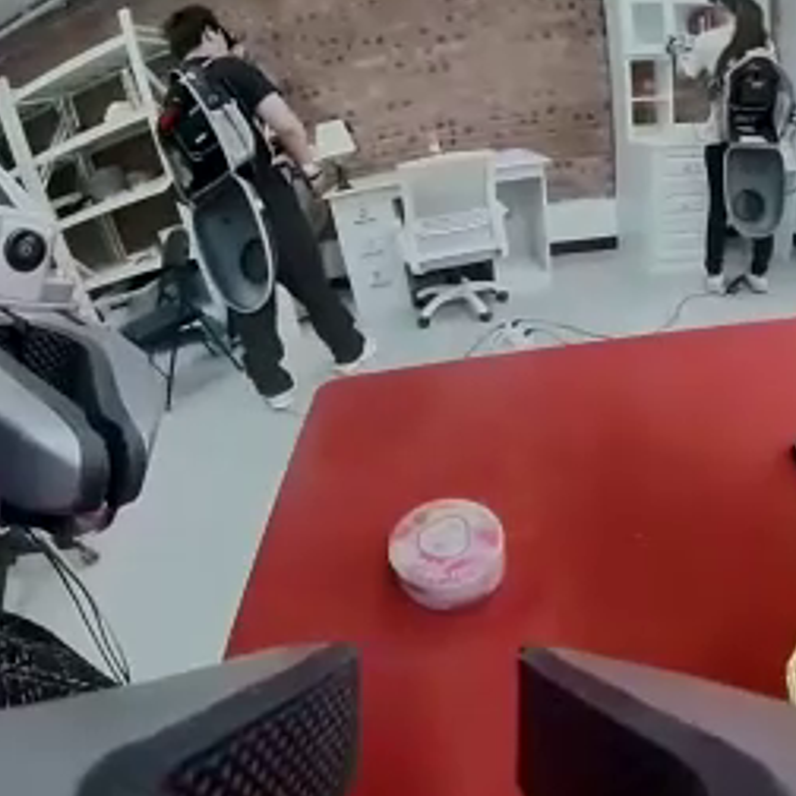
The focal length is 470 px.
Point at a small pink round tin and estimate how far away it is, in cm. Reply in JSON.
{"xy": [450, 551], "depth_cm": 26.6}
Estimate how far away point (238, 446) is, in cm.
190.4
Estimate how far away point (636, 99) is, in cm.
254.0
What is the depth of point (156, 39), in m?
2.15
